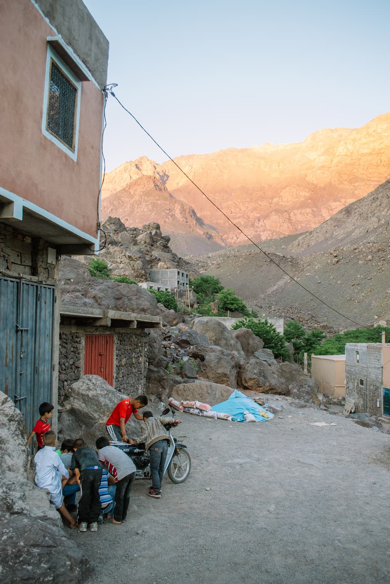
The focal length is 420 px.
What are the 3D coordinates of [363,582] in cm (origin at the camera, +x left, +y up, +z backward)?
(-147, -254, -365)

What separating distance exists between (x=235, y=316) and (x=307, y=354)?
10799 millimetres

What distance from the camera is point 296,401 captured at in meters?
16.1

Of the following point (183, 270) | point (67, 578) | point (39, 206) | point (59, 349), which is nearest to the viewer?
point (67, 578)

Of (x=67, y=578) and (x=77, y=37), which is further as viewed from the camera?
(x=77, y=37)

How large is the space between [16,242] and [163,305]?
87.0 ft

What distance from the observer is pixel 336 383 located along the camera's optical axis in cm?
3062

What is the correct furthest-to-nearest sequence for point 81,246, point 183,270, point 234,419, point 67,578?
point 183,270 → point 234,419 → point 81,246 → point 67,578

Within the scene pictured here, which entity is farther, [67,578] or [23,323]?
[23,323]

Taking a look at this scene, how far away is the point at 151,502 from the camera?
212 inches

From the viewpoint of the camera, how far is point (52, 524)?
359 cm

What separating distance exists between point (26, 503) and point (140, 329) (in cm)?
892

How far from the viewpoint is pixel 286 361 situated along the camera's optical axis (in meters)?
29.9

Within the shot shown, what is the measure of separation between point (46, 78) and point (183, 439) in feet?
24.1

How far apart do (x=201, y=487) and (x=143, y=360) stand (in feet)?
22.1

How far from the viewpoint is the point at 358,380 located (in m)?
26.6

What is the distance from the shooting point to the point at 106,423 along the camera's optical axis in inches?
253

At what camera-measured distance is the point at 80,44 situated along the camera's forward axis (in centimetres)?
639

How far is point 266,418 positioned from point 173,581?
9140 millimetres

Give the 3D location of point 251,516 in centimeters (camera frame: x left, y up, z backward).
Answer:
(-68, -274, -510)

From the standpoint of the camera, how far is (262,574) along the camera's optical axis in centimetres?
375

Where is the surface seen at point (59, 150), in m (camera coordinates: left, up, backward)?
(1.92, 2.01, -5.92)
